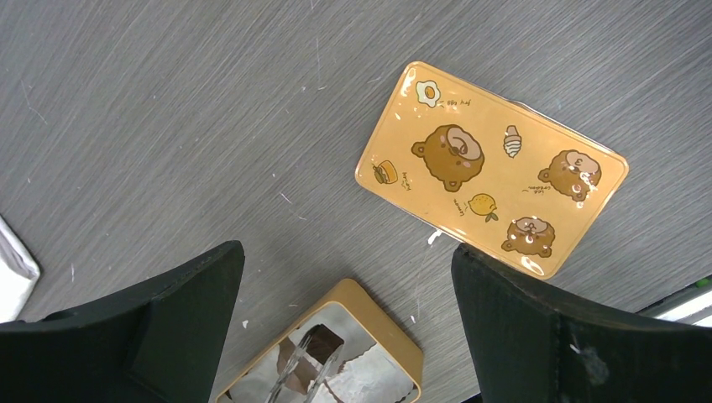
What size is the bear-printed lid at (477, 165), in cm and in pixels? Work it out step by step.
True size ≈ 18.8 cm
Edges: (381, 117), (592, 223)
Size in pixels = √((592 − 381)² + (223 − 117)²) = 236 px
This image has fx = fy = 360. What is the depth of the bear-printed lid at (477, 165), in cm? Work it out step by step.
Distance = focal length × true size ÷ size in pixels = 360 × 18.8 ÷ 236 = 28.7 cm
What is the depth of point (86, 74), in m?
0.39
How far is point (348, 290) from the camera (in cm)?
33.6
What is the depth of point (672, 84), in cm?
26.4
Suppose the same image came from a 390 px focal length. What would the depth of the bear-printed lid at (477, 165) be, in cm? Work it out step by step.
Distance = focal length × true size ÷ size in pixels = 390 × 18.8 ÷ 236 = 31.1 cm
